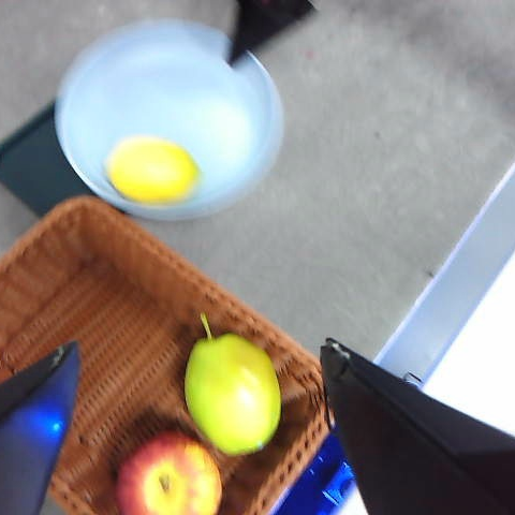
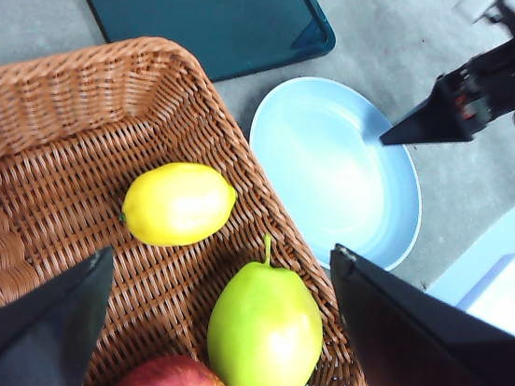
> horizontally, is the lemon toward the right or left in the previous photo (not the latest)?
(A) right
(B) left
(B)
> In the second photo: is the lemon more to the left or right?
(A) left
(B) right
(A)
